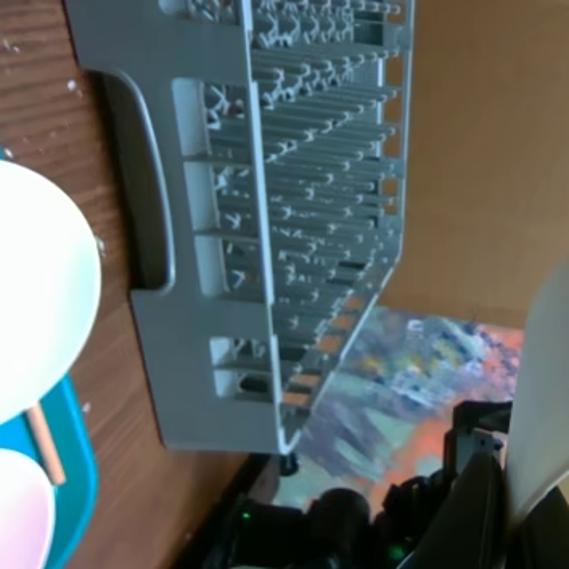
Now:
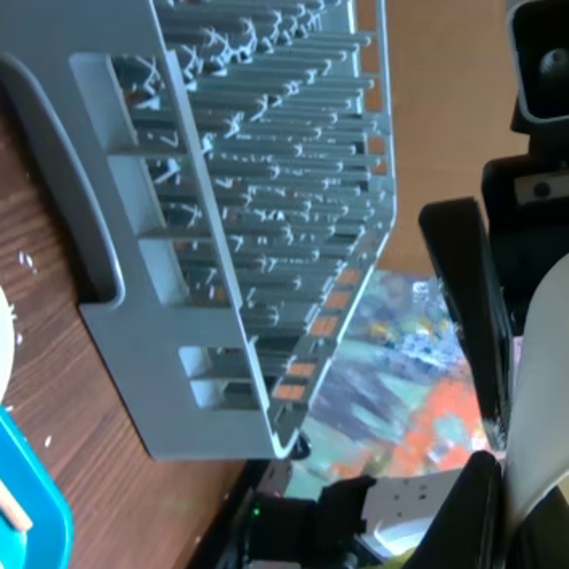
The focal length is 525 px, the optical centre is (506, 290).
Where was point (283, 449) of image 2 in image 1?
[286, 445]
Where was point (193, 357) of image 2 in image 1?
[221, 347]
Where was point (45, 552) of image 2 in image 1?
[70, 509]
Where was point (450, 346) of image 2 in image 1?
[438, 385]
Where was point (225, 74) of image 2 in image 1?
[273, 109]
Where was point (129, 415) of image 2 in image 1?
[151, 399]
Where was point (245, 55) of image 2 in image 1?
[289, 95]
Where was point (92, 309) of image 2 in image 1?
[141, 294]
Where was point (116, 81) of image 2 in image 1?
[203, 101]
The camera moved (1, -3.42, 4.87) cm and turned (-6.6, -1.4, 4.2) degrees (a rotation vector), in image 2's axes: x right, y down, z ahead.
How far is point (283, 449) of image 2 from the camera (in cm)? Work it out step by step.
In image 1: (286, 445)
Lens distortion: small
Without the rotation = (286, 445) rotated by (6.6, 1.4, -4.2) degrees = (316, 395)
Parallax in y = 395 - 449 = -54 px
Pixels from centre = 395 - 290 = 105 px
Depth = (focal length × move down - pixels from centre × move ahead) / parallax = (525 × (-3.42) - 105 × 4.87) / (-54) = (-1795.5 - 511.35) / (-54) = -2306.85 / (-54) = 42.7 cm
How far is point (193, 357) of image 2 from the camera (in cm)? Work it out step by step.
In image 1: (221, 347)
Lens distortion: small
Without the rotation = (221, 347) rotated by (6.6, 1.4, -4.2) degrees = (242, 306)
Parallax in y = 306 - 357 = -51 px
Pixels from centre = 306 - 290 = 16 px
Depth = (focal length × move down - pixels from centre × move ahead) / parallax = (525 × (-3.42) - 16 × 4.87) / (-51) = (-1795.5 - 77.92) / (-51) = -1873.42 / (-51) = 36.7 cm
